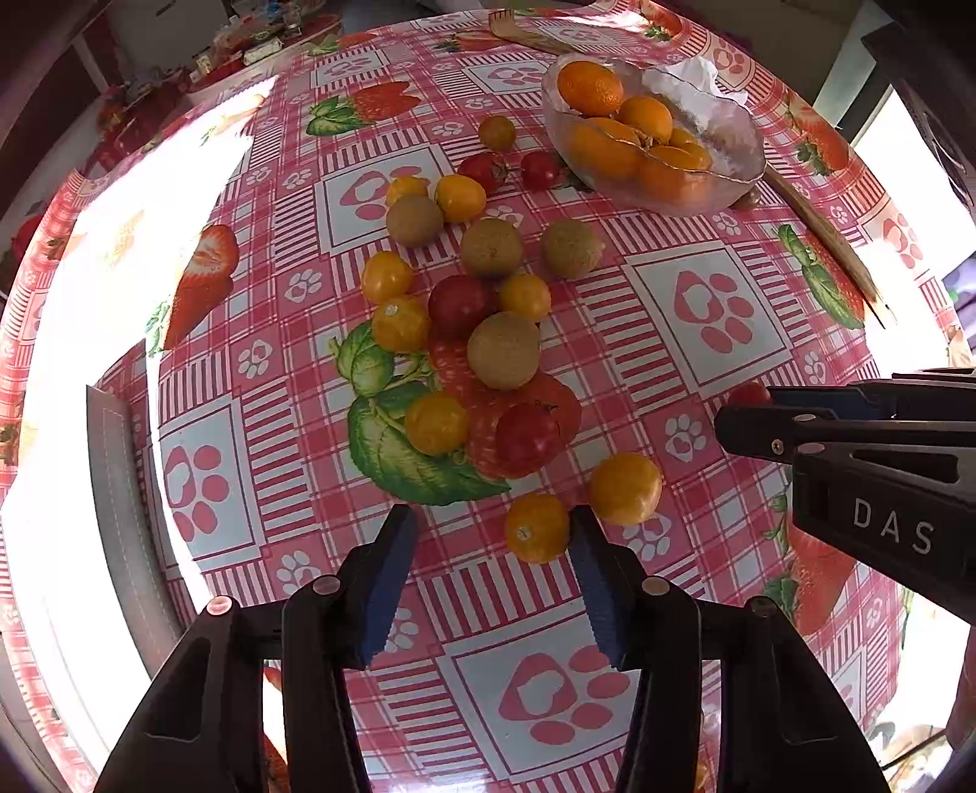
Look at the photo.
> What's the camera's distance to the small yellow-orange round fruit (metres)? Roughly is fine. Answer in JSON.
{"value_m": 0.11}
> From this vantage point, how far off is the pink checked strawberry-print tablecloth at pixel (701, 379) (metres)? Roughly is fine. Answer in JSON.
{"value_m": 0.14}
> Looking at the picture, what's the actual width of the small yellow-orange round fruit (metres)? Roughly is fine. Answer in JSON.
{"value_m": 0.02}
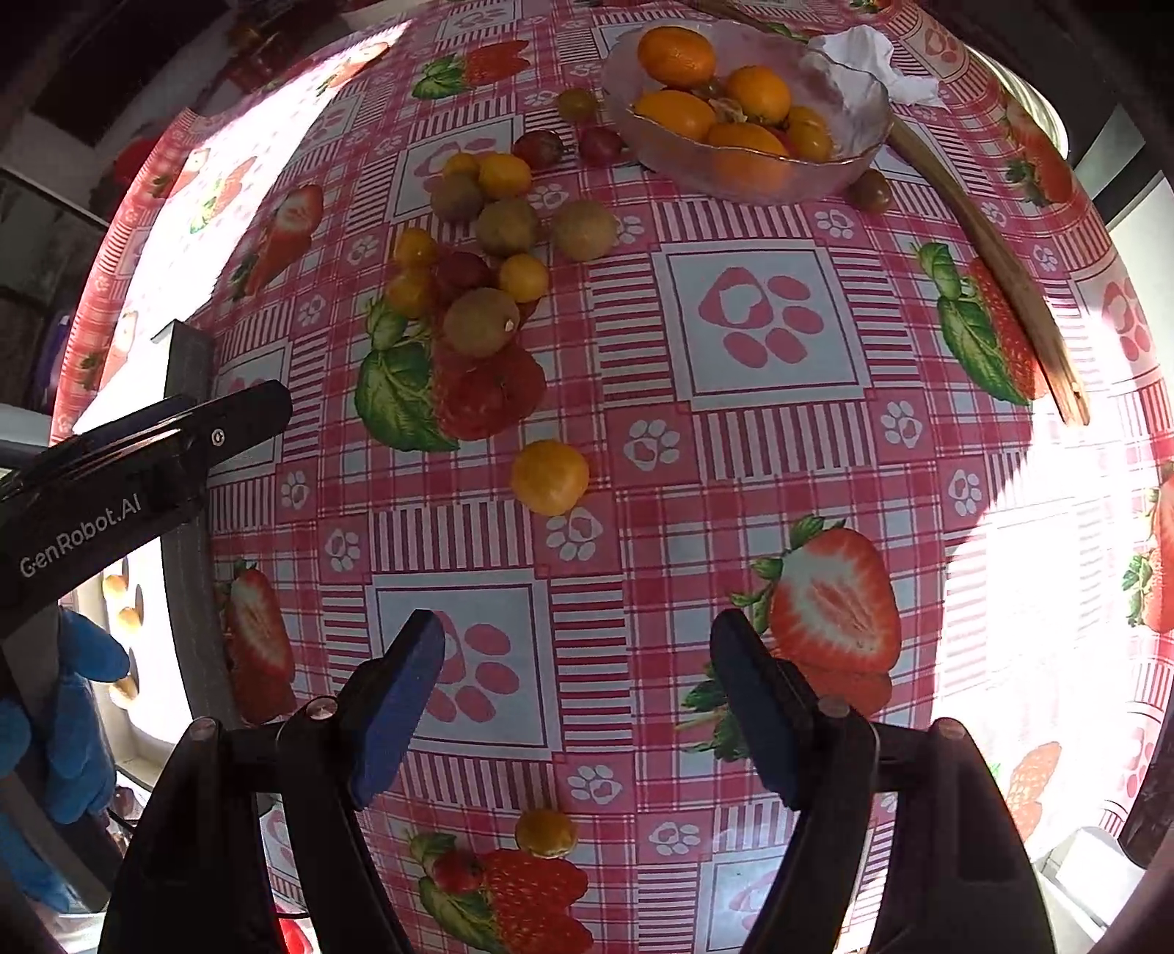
> What's the camera's distance to the yellow fruit (metres)? Roughly is fine. Answer in JSON.
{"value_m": 0.14}
